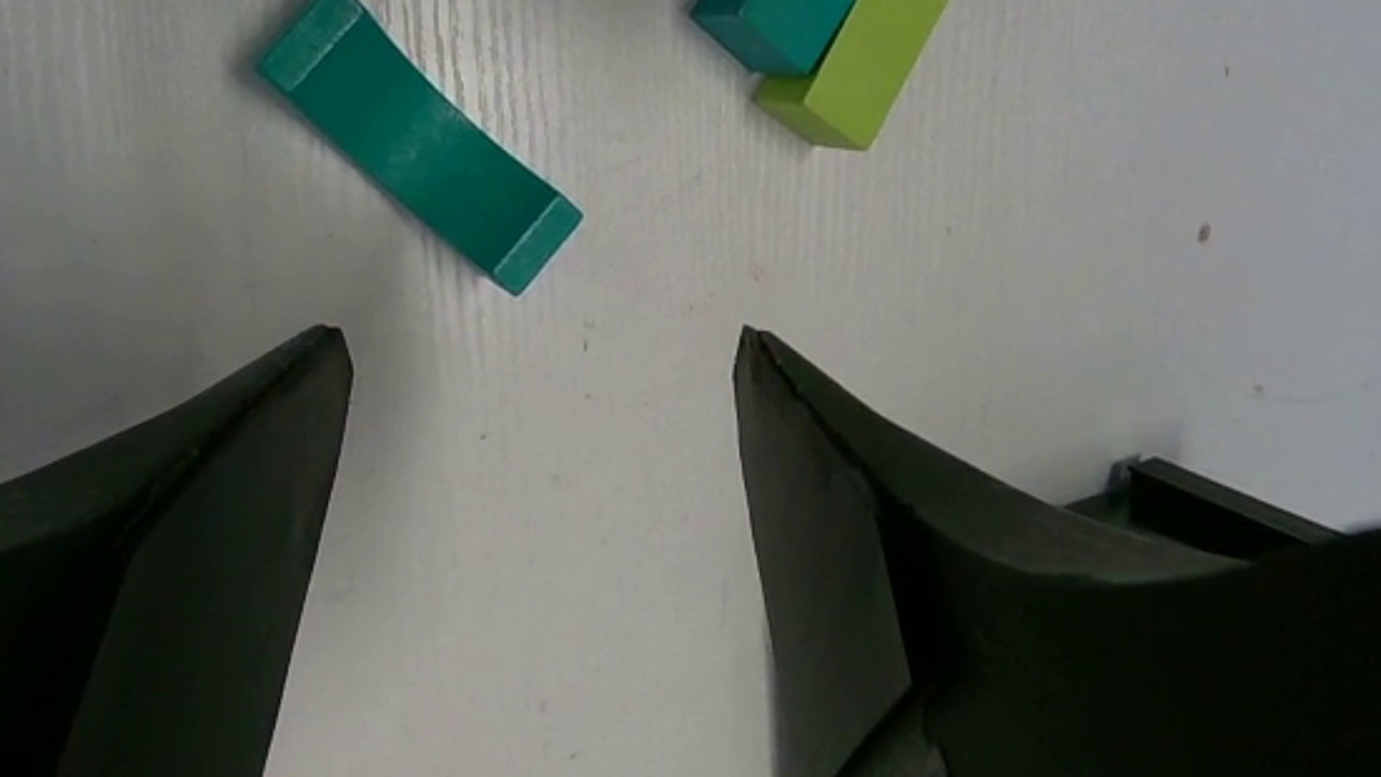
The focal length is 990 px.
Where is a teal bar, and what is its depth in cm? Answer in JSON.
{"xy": [337, 66], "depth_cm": 20.4}
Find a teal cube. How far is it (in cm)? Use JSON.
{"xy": [775, 3], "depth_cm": 23.4}
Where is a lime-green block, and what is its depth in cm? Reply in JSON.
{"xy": [838, 106], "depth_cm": 24.5}
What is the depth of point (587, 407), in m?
0.260
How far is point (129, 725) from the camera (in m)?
0.080
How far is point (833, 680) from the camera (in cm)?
9.4
